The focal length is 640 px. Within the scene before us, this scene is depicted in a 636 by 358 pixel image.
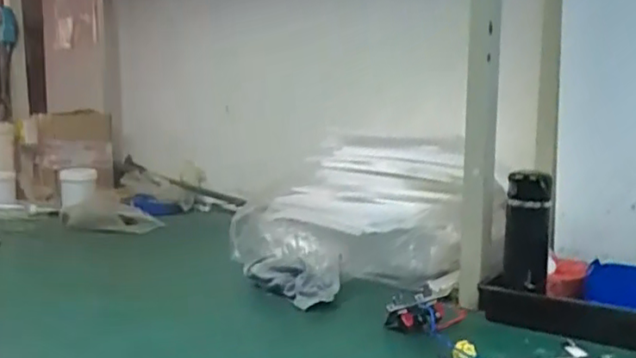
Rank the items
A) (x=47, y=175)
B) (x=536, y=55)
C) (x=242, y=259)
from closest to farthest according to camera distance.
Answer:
(x=536, y=55)
(x=242, y=259)
(x=47, y=175)

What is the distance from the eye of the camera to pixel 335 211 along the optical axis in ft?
4.627

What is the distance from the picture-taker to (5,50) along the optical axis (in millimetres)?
2086

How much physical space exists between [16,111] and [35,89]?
0.102 meters

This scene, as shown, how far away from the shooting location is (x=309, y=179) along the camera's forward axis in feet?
4.910

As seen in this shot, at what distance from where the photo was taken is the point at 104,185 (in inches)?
90.22

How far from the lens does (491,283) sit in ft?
3.569

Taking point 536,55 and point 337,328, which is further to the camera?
point 536,55

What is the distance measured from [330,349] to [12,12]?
174.8 cm

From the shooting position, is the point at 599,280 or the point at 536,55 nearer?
the point at 599,280

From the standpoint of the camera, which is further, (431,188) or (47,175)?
(47,175)

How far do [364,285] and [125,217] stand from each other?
3.144ft

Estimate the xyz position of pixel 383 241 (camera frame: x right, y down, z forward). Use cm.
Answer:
(13.0, 12.3, 125.5)

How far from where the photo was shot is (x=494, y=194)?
1.152m

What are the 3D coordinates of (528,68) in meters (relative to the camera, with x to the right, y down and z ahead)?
(0.424, -0.223, 1.279)

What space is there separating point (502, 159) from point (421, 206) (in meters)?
0.186

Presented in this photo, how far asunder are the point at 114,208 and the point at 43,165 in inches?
22.74

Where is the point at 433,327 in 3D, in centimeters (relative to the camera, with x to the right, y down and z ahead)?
(18.8, 24.1, 102.9)

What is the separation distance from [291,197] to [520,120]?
55.5cm

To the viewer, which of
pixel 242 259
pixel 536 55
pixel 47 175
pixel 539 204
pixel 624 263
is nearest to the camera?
pixel 539 204

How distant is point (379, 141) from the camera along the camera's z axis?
1.461 metres

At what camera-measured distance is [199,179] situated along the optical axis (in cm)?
246.4

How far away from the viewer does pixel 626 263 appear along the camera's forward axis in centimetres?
119.3
